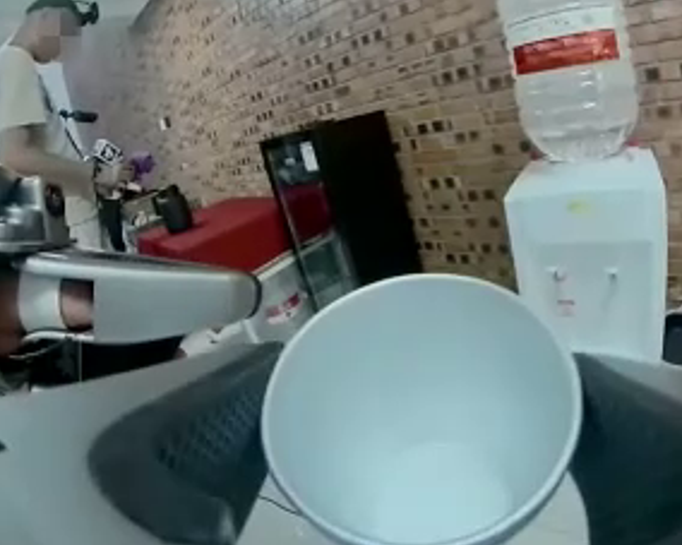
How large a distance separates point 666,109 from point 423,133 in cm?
85.7

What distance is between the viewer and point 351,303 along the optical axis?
0.346 feet

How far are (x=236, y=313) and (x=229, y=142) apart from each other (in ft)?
7.986

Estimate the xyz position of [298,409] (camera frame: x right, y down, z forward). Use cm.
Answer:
(-1.1, 3.5, 9.7)

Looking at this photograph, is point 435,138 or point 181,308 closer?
point 181,308

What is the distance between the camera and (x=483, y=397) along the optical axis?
10.6 centimetres

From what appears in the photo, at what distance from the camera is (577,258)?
1.894ft

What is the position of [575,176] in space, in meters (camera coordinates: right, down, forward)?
(0.418, -0.158, 0.546)

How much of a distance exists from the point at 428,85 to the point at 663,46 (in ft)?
2.630

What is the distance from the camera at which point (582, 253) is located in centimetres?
56.7

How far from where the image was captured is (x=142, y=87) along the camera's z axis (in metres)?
3.080

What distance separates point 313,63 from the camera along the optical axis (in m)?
1.490

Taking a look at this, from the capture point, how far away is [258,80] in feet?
5.983

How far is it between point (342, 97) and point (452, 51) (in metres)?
0.586

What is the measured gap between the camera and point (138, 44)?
2817 millimetres

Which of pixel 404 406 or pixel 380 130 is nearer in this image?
pixel 404 406

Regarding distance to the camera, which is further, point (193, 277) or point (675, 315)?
point (675, 315)

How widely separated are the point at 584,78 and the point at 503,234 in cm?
88.7

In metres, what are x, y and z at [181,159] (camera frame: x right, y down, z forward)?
(-1.430, -0.921, 3.046)

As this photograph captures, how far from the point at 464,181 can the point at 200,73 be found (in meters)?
2.004

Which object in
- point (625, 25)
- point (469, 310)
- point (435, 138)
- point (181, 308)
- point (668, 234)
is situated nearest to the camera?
point (469, 310)

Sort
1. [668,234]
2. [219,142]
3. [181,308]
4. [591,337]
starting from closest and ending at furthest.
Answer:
[181,308]
[591,337]
[668,234]
[219,142]

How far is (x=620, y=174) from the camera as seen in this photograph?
49.2 cm
